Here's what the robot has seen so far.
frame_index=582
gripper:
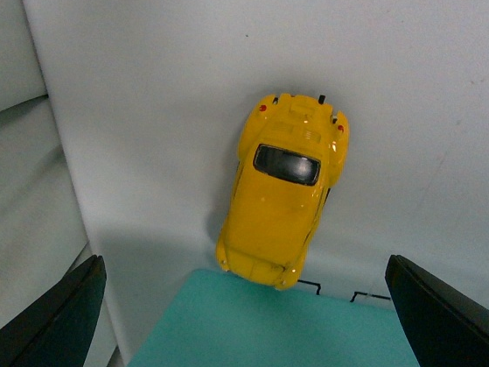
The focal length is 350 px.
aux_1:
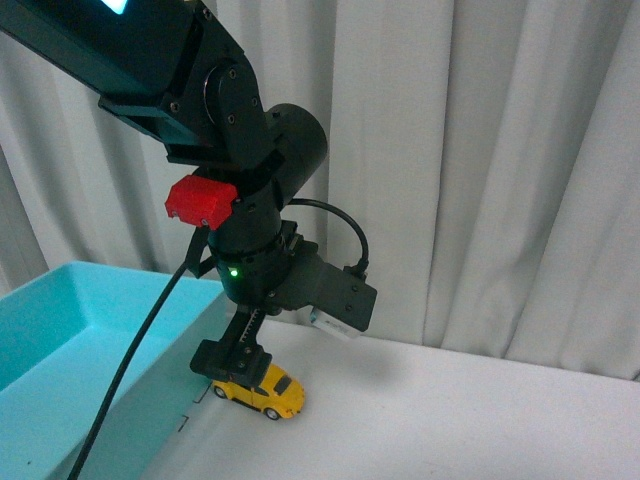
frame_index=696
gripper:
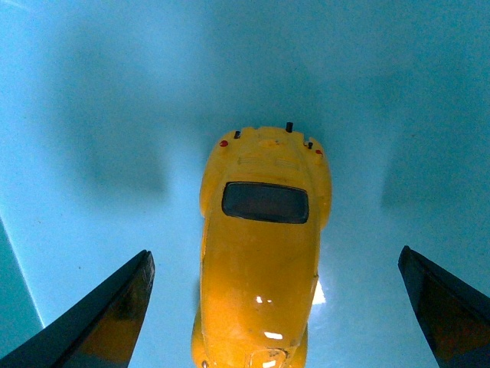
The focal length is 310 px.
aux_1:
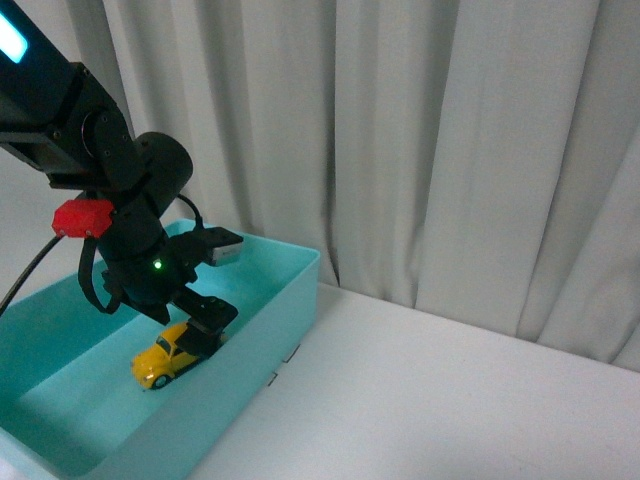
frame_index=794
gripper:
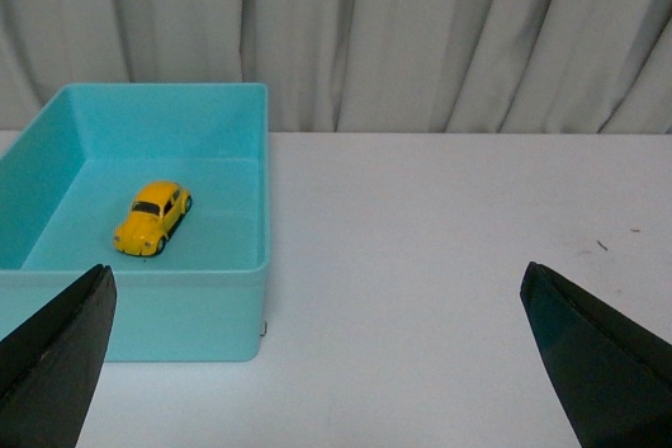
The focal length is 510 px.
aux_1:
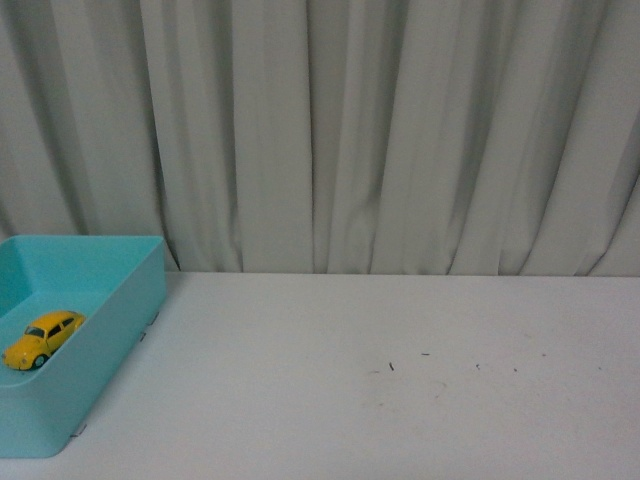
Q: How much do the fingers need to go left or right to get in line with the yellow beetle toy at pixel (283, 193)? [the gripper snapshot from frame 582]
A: In the left-right direction, the yellow beetle toy at pixel (283, 193) is displaced from the claw by 0.8 inches to the right.
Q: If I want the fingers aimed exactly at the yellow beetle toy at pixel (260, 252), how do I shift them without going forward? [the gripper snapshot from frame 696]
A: Aiming the tool tip at the yellow beetle toy at pixel (260, 252) without moving forward requires 0.2 inches to the left and 0.5 inches up.
